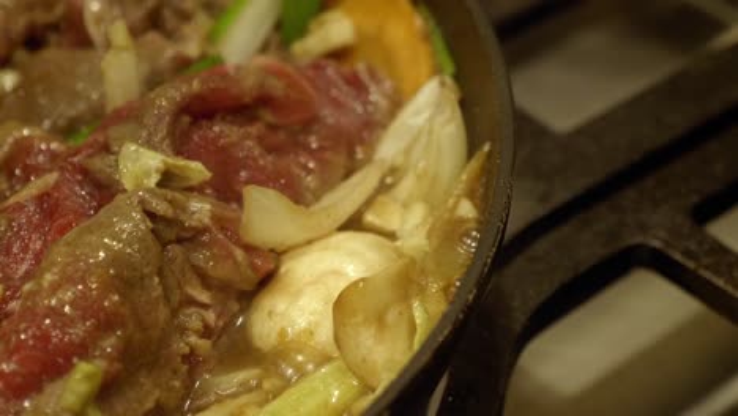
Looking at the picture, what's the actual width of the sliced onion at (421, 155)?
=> About 25 mm.
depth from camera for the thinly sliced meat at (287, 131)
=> Roughly 437 mm from the viewpoint.
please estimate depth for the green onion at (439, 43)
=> Approximately 454 mm.
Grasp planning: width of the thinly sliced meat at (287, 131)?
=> Around 45 mm across.
